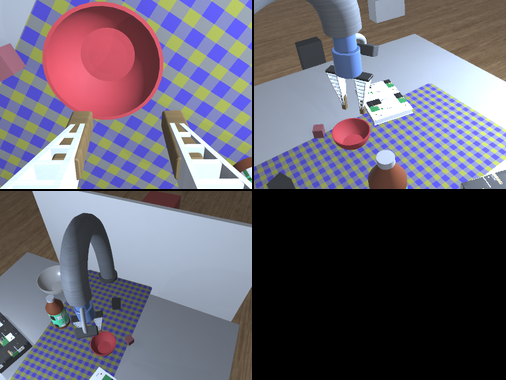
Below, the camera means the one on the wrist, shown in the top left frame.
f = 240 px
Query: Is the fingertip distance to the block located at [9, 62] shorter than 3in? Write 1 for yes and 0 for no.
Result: 0
